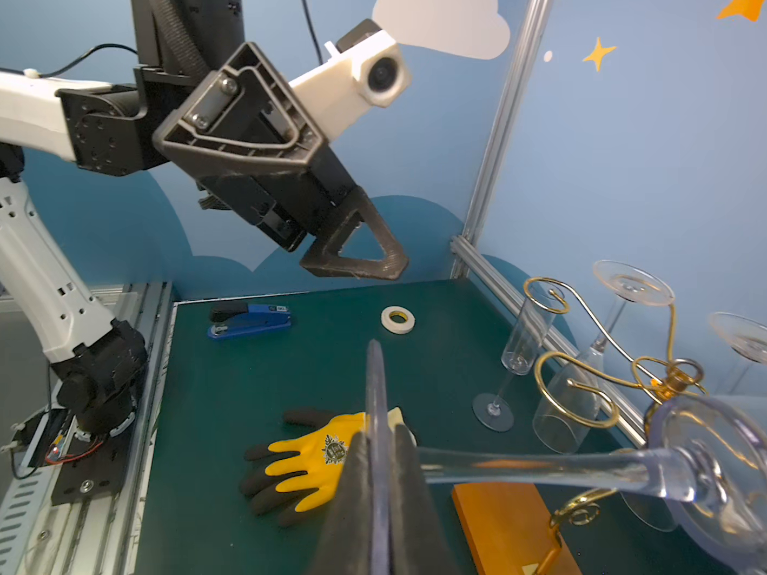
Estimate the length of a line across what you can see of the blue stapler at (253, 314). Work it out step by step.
Real size ≈ 14.3 cm
Edges: (211, 322), (287, 309)
Apparent size = √((287 − 211)² + (322 − 309)²) = 77 px
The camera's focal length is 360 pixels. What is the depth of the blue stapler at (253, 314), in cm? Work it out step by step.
Distance = focal length × real size ÷ apparent size = 360 × 14.3 ÷ 77 = 66.9 cm
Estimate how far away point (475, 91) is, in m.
0.812
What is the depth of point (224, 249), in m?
0.803
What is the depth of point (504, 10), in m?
0.751
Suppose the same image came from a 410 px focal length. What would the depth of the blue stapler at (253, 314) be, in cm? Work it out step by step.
Distance = focal length × real size ÷ apparent size = 410 × 14.3 ÷ 77 = 76.1 cm
